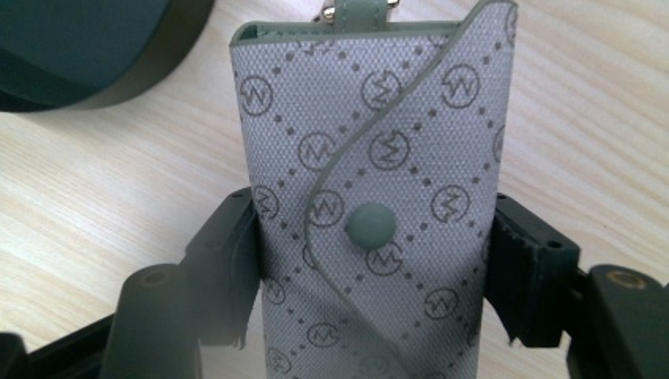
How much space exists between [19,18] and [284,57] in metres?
0.16

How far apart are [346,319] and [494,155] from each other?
51 mm

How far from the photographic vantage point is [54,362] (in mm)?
59

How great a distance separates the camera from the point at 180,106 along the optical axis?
0.516ft

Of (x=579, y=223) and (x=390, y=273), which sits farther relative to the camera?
(x=579, y=223)

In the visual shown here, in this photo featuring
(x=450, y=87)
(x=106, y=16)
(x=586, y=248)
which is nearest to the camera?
(x=450, y=87)

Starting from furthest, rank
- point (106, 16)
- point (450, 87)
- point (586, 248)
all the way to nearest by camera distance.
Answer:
point (586, 248)
point (106, 16)
point (450, 87)

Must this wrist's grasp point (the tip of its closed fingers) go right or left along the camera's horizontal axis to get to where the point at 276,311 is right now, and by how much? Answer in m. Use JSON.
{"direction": "left", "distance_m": 0.023}

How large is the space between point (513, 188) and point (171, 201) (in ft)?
0.54

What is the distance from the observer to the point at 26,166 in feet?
0.55

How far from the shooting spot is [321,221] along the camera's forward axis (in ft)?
0.25

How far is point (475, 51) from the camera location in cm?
6.5

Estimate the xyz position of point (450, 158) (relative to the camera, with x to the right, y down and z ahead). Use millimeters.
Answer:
(24, -6, 71)

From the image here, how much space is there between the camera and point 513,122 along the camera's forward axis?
15.4 cm

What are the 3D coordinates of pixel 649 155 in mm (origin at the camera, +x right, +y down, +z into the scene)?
(144, -15, 155)

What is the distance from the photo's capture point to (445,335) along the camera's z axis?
83 millimetres

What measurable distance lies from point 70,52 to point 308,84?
0.14 metres

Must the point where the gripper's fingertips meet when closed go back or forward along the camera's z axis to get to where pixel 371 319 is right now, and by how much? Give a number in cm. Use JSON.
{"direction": "back", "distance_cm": 3.1}

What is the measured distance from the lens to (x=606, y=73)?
0.484 feet

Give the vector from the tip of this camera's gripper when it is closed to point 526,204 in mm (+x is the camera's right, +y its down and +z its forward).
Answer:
(83, 1, 50)

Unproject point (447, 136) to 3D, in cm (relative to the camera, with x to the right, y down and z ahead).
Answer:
(2.3, -1.1, 6.9)

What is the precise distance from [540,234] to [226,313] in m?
0.07

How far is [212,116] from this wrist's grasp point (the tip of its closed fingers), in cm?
8.9

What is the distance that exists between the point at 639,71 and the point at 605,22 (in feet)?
0.09

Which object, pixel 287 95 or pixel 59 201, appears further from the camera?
pixel 59 201

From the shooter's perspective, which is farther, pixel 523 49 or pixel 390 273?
pixel 523 49

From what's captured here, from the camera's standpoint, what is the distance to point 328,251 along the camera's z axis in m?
0.08
